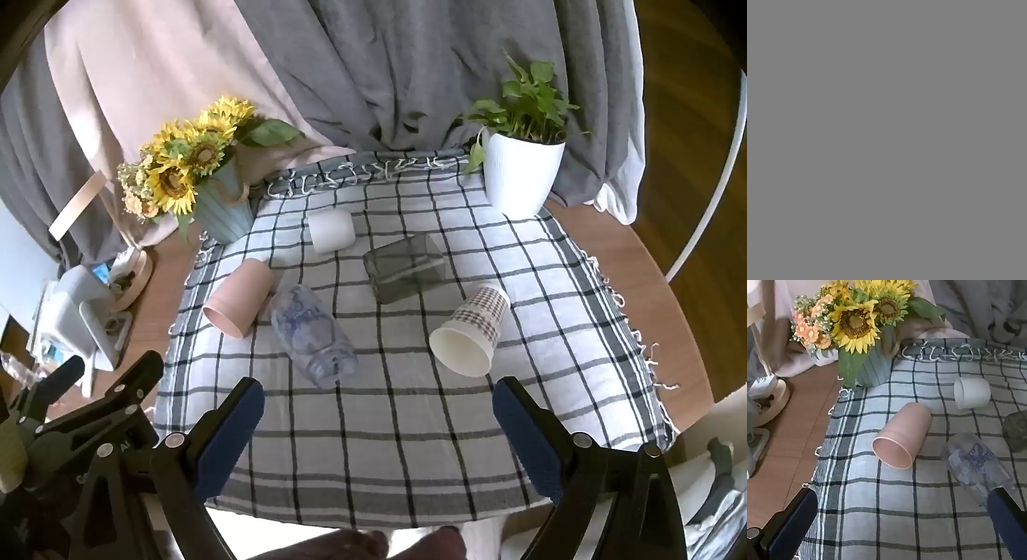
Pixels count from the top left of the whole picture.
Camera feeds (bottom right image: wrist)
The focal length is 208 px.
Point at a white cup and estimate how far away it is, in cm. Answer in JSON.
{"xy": [971, 392], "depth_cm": 37.9}
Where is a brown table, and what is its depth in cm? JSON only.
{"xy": [793, 431], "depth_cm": 43.7}
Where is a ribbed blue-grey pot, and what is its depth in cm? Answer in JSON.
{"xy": [875, 367], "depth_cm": 45.5}
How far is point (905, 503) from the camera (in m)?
0.307
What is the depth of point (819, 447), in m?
0.397
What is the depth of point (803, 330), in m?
0.302
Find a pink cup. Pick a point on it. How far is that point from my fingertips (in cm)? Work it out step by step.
Where the fingertips would meet: pixel (901, 484), depth ≈ 13.1 cm
Pink cup: pixel (901, 435), depth ≈ 30.7 cm
Forward = object depth − fingertip depth = 30.7 − 13.1 = 17.6 cm
Right of the fingertips ≈ -0.1 cm
Down from the fingertips ≈ -2.7 cm
Distance = √(forward² + right² + down²) = √(17.6² + (-0.1)² + (-2.7)²) = 17.8 cm
